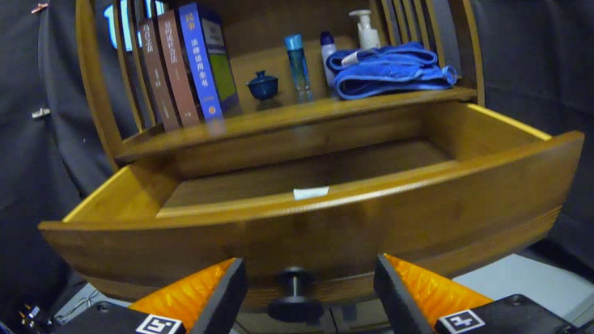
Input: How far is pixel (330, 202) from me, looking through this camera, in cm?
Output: 15.0cm
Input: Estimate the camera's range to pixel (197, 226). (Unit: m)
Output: 0.158m
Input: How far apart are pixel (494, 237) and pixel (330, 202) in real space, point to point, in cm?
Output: 14.7cm
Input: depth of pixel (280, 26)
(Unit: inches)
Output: 21.9in
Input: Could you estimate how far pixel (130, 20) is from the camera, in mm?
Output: 368mm
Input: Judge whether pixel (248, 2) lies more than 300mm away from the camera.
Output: yes
